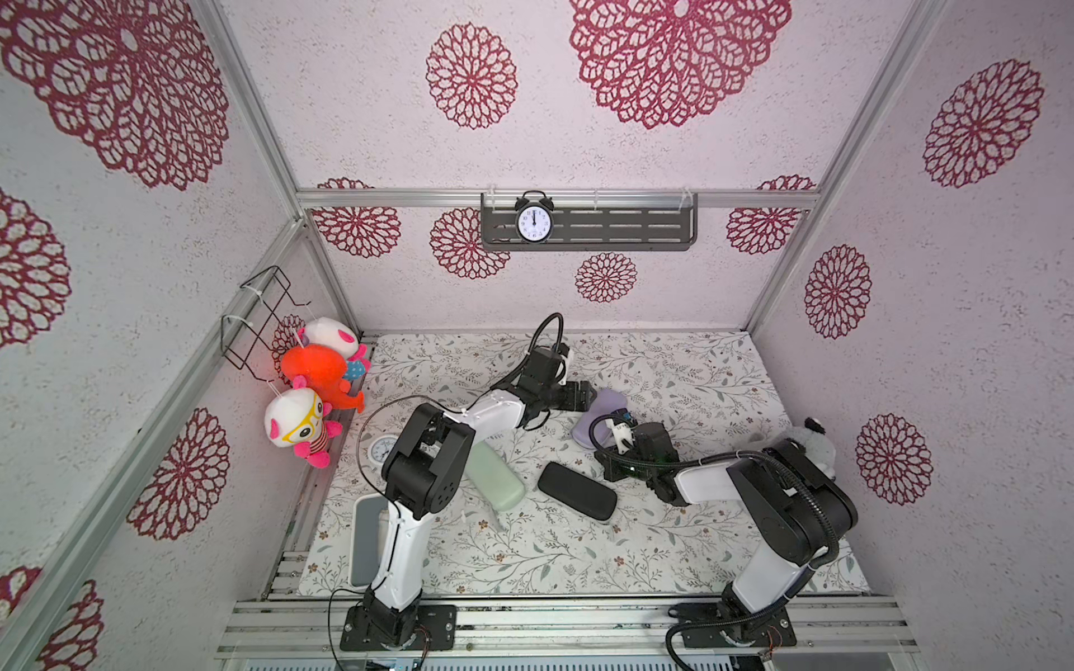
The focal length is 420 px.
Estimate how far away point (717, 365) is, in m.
1.16
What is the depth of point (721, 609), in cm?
68.6
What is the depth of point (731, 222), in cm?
102.2
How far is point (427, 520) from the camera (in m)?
0.58
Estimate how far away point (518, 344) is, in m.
1.22
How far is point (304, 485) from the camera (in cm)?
98.5
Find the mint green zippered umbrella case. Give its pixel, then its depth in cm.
(501, 485), 91.0 cm
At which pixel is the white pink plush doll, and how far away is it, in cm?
(324, 331), 96.1 cm
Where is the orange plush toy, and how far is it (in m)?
(311, 365), 0.916 m
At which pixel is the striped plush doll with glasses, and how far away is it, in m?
(295, 417), 0.813 m
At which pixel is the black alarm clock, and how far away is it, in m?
(535, 223), 0.920 m
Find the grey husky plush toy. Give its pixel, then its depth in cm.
(811, 435), 77.7 cm
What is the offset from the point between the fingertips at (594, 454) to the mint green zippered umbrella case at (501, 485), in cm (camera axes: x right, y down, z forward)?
-21.3, 5.6, -6.2
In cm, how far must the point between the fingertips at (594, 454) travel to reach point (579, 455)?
3.9
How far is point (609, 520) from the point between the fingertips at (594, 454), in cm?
15.9
